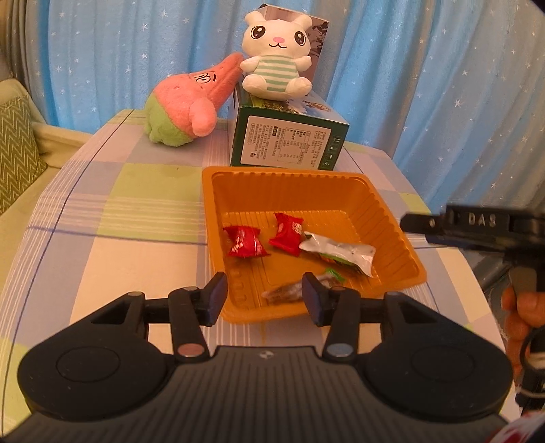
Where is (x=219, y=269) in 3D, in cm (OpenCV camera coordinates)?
(-4.4, 5.0, 23.3)

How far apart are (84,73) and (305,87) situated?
94.8 cm

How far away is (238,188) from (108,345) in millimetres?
311

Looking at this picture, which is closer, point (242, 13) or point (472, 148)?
point (242, 13)

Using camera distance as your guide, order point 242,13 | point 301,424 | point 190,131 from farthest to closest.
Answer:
1. point 242,13
2. point 190,131
3. point 301,424

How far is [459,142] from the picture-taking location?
64.5 cm

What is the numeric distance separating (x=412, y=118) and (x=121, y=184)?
82.4 centimetres

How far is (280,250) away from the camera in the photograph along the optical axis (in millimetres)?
343

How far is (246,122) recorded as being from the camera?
0.401 m

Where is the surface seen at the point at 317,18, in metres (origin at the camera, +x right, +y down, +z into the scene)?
(0.105, -0.399, 0.392)

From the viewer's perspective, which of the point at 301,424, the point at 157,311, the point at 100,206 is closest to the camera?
the point at 301,424

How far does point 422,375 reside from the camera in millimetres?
44

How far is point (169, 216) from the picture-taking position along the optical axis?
34.7 cm

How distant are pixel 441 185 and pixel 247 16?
33.95 inches

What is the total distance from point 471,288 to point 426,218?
350mm

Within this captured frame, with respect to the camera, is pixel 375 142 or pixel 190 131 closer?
pixel 190 131

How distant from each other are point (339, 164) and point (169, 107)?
39.5 centimetres

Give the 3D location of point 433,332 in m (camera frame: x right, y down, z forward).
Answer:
(0.051, 0.036, 0.059)

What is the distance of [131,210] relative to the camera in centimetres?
33.7

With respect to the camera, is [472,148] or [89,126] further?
[89,126]

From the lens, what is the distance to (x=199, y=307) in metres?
0.091

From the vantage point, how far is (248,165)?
0.457 m

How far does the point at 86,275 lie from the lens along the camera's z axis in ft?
0.811
